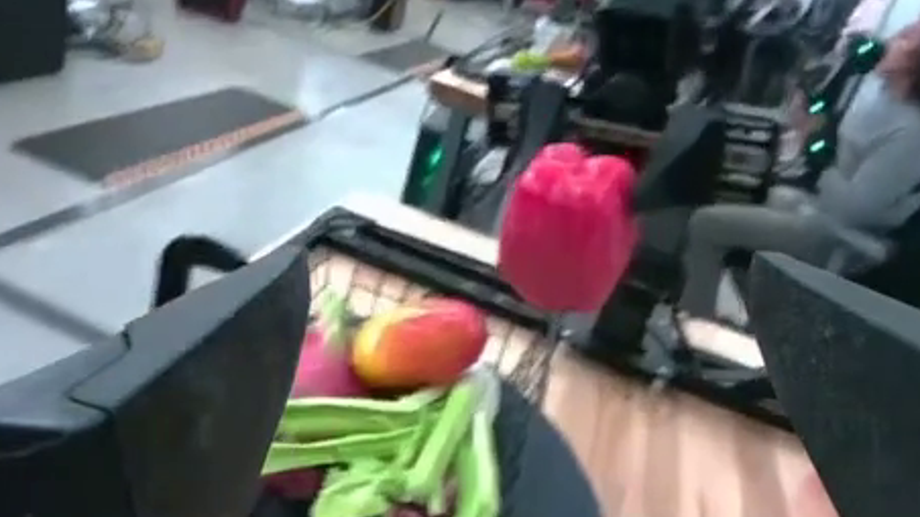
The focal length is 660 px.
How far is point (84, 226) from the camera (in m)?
2.172
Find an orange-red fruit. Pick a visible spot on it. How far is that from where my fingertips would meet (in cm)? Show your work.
Where the fingertips would meet: pixel (543, 283), depth ≈ 11.0 cm
Orange-red fruit: pixel (418, 347), depth ≈ 47.6 cm
Ahead = object depth − fingertip depth = 47.6 − 11.0 = 36.6 cm
Right of the fingertips ≈ -5.6 cm
Down from the fingertips ≈ 11.0 cm
Distance = √(ahead² + right² + down²) = √(36.6² + (-5.6)² + 11.0²) = 38.6 cm
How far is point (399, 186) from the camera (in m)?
3.173
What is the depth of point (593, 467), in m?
0.566
